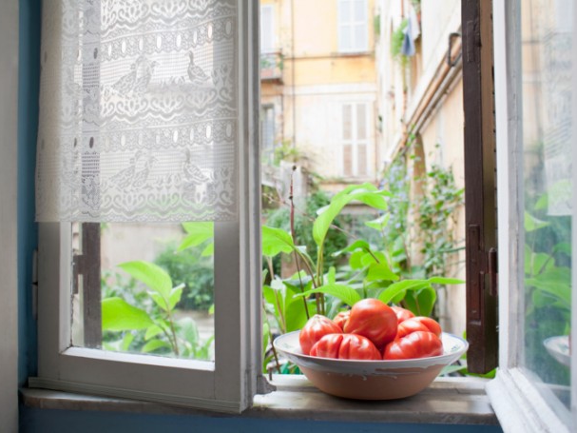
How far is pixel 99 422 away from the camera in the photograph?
2.98 feet

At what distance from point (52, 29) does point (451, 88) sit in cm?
224

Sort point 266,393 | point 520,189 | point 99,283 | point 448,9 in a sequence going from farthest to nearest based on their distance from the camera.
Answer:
point 448,9 > point 99,283 > point 266,393 > point 520,189

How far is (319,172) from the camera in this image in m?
7.99

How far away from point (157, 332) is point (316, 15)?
865 cm

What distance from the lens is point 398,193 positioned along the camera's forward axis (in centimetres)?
368

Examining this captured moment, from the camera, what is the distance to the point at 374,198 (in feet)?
4.21

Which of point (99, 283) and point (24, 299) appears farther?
point (99, 283)

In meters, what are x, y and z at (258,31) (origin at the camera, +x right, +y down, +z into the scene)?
(-0.06, -0.33, 0.88)

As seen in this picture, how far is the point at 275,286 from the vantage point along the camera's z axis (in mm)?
1268

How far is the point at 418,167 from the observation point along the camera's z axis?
422 cm

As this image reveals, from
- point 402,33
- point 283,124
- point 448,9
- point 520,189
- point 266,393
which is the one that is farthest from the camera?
point 283,124

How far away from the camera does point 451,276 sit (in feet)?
9.23

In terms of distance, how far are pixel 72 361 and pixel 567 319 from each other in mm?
860

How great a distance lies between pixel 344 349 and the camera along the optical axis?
85 cm

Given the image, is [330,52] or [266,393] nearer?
[266,393]

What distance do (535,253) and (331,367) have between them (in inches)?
14.8

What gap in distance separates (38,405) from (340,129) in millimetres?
8187

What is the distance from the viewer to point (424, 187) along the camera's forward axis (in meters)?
3.65

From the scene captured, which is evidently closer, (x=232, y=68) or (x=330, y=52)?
(x=232, y=68)

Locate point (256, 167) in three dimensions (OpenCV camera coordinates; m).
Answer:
(-0.06, -0.09, 0.87)

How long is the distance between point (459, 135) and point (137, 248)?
1955 millimetres

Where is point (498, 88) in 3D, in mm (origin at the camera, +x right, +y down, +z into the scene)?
(365, -221, 844)
